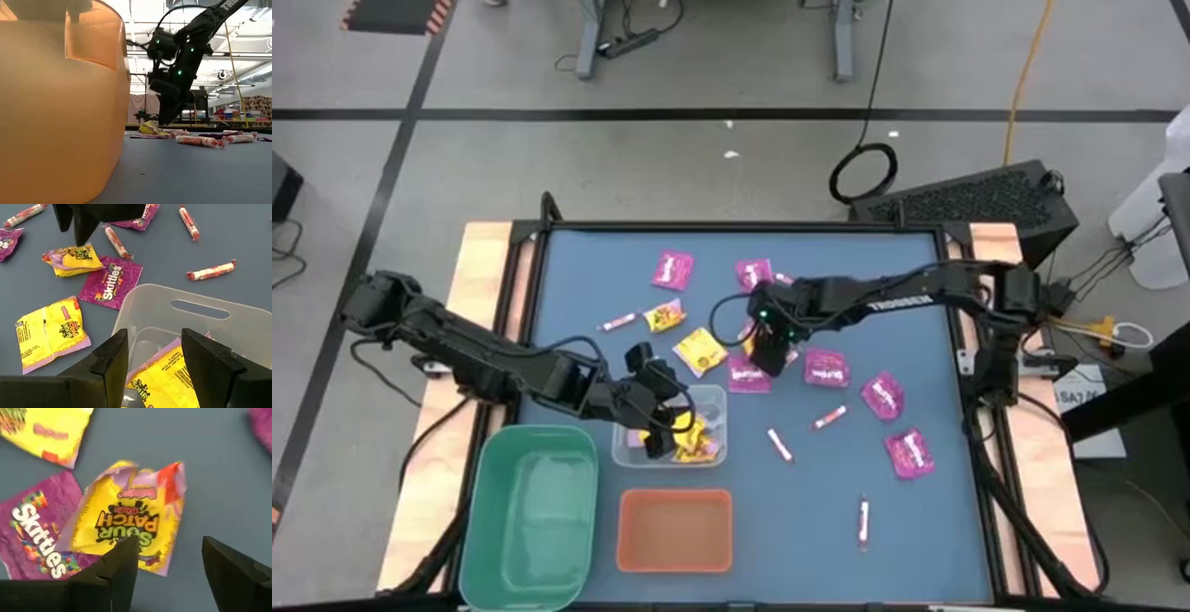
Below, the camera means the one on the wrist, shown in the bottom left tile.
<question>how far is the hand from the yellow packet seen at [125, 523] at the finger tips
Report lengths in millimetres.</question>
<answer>Around 31 mm to the yellow packet seen at [125, 523].</answer>
